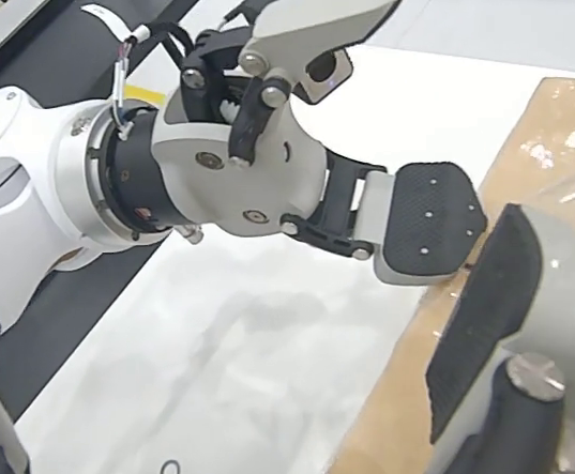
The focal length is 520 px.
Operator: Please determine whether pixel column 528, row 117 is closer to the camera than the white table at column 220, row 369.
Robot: yes
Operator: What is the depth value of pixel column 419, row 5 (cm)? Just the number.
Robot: 159.5
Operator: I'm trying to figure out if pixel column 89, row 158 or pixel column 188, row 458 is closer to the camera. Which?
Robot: pixel column 89, row 158
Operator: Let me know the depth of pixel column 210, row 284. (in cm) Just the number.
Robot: 49.0
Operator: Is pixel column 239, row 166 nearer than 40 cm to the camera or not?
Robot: yes
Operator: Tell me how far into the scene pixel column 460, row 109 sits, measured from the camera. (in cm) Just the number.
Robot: 49.1
